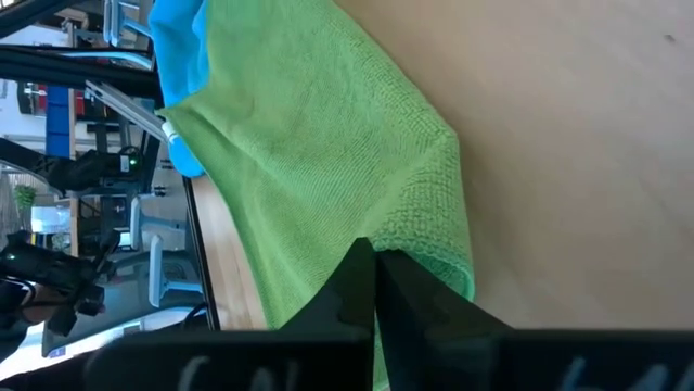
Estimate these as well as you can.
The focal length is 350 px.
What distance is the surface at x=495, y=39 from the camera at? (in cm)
12.5 cm.

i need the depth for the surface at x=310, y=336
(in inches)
1.4 in.

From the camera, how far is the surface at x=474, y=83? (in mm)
131 mm.

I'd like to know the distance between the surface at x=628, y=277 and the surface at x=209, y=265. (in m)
0.396 m.

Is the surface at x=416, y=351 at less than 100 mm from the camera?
Yes.

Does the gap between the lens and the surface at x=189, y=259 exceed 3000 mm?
No.

